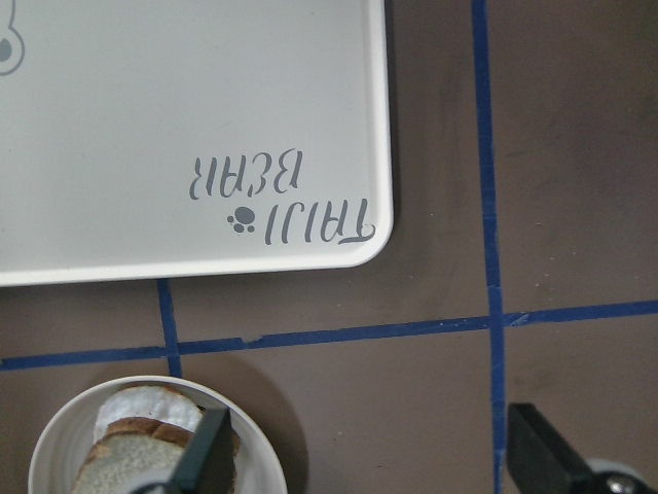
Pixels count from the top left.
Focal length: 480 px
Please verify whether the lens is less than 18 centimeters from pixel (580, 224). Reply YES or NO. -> NO
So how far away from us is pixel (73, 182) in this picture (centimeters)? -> 35.1 centimeters
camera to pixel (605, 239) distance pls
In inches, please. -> 13.3 inches
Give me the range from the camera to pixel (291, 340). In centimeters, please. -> 36.1 centimeters
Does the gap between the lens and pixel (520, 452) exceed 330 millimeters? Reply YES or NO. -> NO
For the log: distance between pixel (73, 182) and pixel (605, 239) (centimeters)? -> 38.6 centimeters
